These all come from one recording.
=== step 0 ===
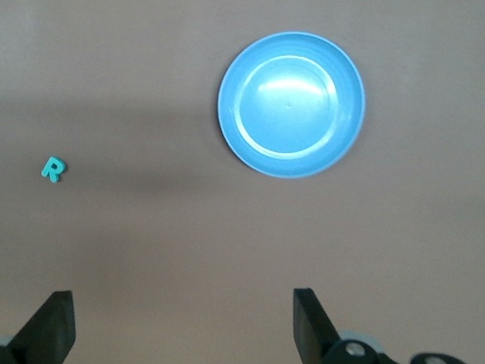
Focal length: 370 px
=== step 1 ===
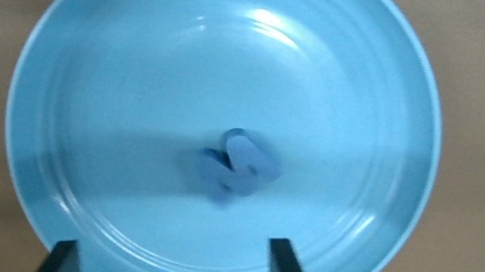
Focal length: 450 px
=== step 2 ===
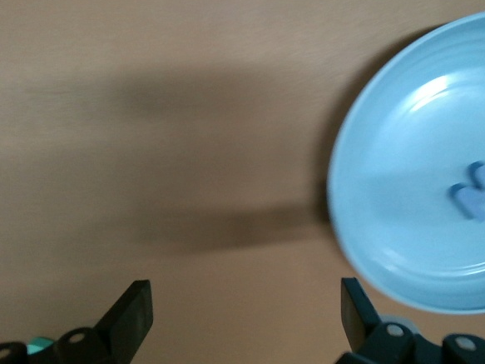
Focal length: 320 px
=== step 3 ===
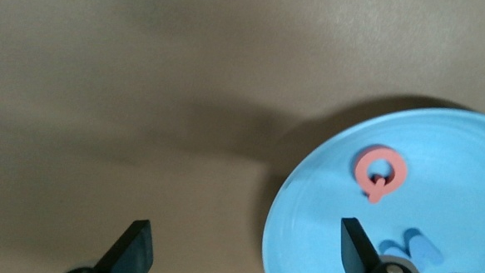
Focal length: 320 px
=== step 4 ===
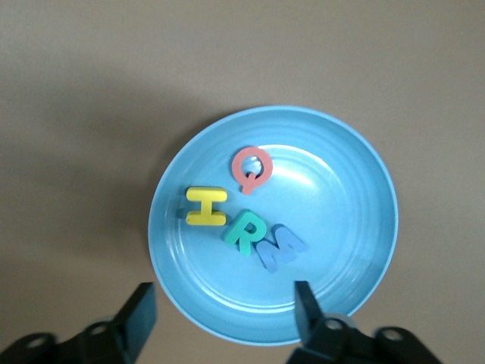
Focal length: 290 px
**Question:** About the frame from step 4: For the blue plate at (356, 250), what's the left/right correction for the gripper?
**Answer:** 10.8cm right.

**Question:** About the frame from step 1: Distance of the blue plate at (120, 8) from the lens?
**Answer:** 20.3cm.

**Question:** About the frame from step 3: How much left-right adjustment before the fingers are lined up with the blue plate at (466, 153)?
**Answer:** 13.7cm right.

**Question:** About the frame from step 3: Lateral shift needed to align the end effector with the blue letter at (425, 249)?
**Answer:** 12.0cm right.

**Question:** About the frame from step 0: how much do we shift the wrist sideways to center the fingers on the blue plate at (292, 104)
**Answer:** 13.1cm right.

